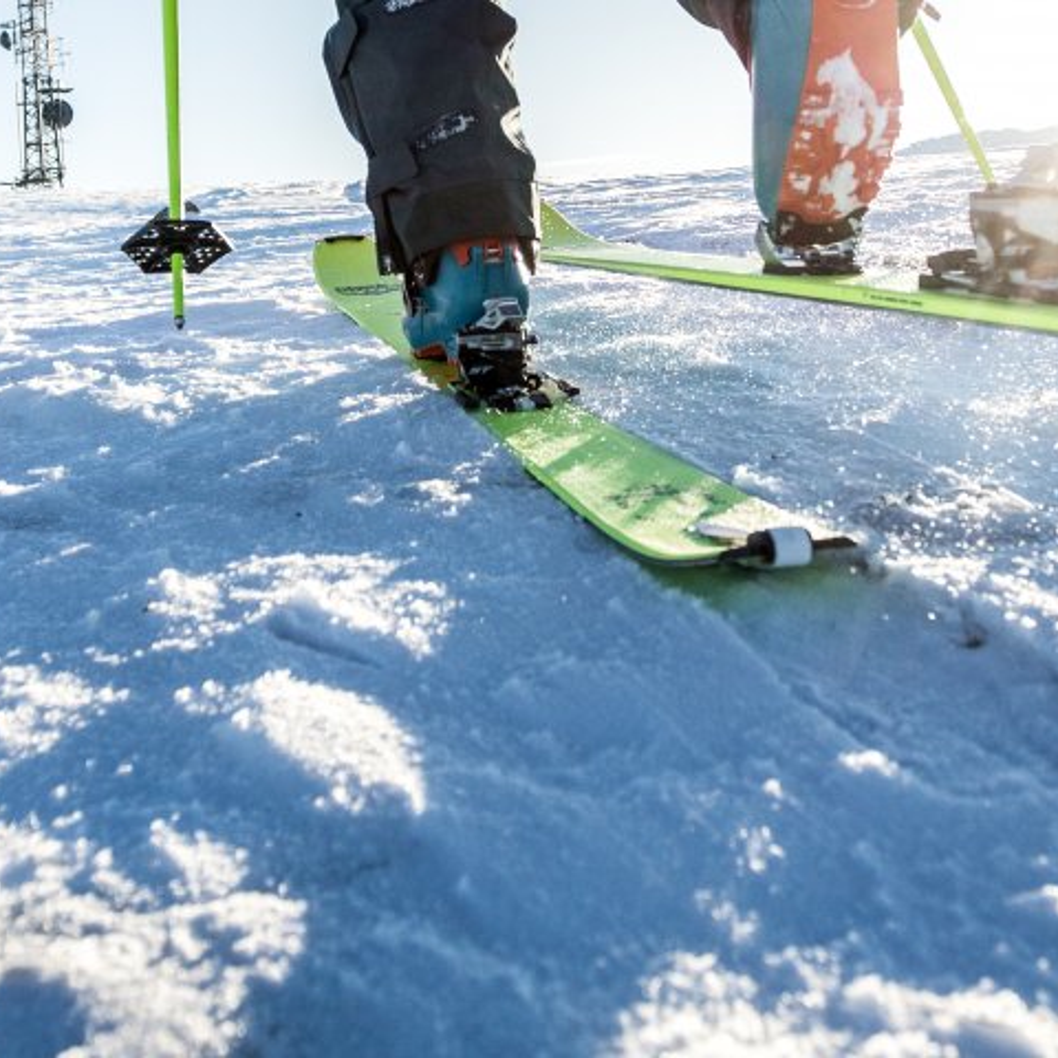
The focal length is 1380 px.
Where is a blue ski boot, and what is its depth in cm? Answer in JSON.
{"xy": [481, 325], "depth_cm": 139.6}
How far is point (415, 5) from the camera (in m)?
1.360
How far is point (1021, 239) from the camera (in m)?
1.696
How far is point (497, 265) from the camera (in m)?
1.405
